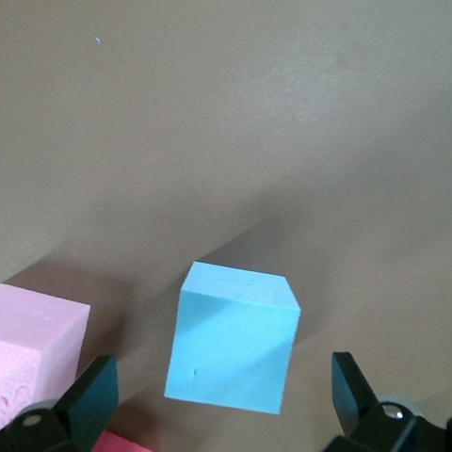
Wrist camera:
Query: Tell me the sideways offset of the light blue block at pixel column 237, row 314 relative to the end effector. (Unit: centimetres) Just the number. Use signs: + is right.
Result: 0.6
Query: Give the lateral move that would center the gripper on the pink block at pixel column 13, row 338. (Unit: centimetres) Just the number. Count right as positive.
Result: -10.8
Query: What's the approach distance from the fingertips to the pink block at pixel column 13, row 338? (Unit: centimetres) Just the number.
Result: 2.1
